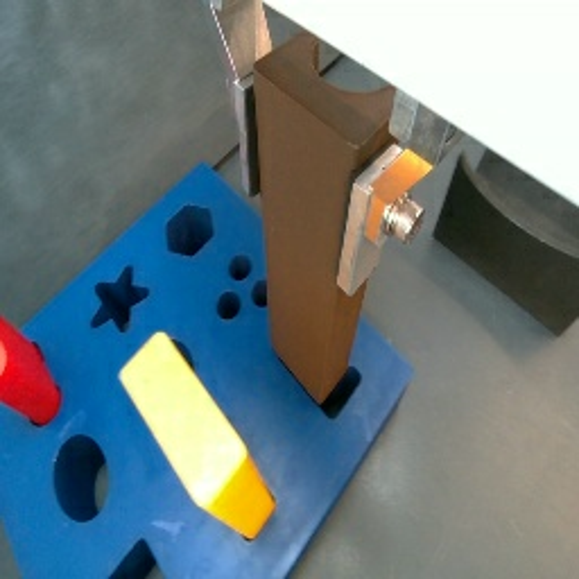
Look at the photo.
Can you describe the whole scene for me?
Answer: A gripper with metal fingers holds a tall brown block upright over a blue board with cut-out holes of different shapes. A yellow block and a red piece are also on the board, and a dark block with a curved edge rests on the grey surface to the right. Part of the view at the top right is covered by something plain white.
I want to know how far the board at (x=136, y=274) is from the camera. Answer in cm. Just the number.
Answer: 28.1
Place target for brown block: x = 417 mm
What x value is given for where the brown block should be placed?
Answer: The x value given is 417 mm.
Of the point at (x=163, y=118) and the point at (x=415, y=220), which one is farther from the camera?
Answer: point at (x=163, y=118)
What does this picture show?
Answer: It shows a gripper holding a brown block at a slot in a blue shape-sorting board, with yellow and red pieces nearby.
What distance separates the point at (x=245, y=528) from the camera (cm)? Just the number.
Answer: 16.8
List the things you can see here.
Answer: A blue board with shaped holes, a brown block, a yellow block, a red piece, a dark curved block, metal gripper fingers and a grey surface.
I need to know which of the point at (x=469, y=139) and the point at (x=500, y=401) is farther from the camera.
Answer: point at (x=469, y=139)
